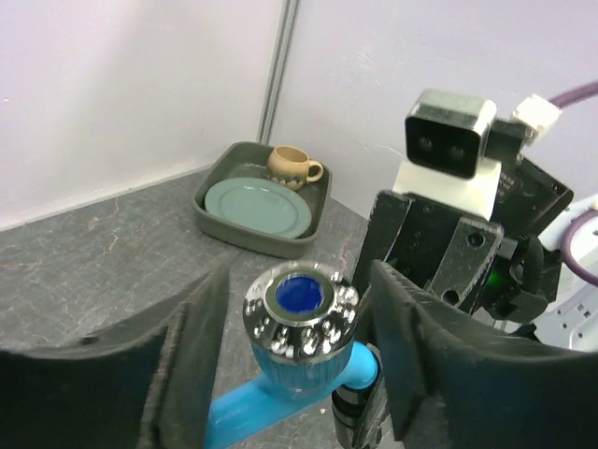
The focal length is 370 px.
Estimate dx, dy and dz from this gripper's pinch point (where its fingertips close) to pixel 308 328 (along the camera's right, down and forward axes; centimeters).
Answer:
(0.3, 1.3, -3.8)

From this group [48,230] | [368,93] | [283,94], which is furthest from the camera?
[283,94]

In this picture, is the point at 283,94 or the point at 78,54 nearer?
the point at 78,54

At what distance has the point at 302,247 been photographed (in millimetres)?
674

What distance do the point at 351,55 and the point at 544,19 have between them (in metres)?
0.365

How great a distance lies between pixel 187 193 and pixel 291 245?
0.921 ft

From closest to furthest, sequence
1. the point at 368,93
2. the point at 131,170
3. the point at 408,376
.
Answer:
the point at 408,376, the point at 131,170, the point at 368,93

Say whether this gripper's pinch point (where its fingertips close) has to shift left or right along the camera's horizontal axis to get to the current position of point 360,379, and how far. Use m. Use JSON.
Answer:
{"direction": "right", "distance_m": 0.027}

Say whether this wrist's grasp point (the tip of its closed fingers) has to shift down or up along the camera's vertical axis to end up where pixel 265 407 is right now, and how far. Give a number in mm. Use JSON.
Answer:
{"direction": "down", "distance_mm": 48}

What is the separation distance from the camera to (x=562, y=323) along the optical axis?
443mm

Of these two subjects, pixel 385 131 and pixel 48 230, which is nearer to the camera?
pixel 48 230

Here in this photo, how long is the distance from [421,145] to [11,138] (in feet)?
2.044

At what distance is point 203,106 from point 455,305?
769 millimetres

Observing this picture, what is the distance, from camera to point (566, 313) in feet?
1.436

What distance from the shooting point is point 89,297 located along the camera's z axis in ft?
1.718

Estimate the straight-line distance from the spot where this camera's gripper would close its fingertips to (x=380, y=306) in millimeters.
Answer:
40

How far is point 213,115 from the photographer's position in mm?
858

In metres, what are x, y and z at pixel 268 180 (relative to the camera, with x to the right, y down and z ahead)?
(-0.085, -0.108, 0.870)

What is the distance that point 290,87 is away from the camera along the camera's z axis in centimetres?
94.1

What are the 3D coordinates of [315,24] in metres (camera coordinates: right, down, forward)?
(0.025, -0.463, 0.840)

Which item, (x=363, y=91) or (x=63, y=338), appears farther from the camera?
(x=363, y=91)

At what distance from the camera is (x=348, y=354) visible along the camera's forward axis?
0.401 feet

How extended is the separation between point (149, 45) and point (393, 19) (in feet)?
1.568

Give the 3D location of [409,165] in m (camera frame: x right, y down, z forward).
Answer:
(0.065, -0.037, 0.225)

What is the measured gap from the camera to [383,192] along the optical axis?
0.214 meters

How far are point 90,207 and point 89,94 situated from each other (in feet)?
0.654

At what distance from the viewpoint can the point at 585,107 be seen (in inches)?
24.33
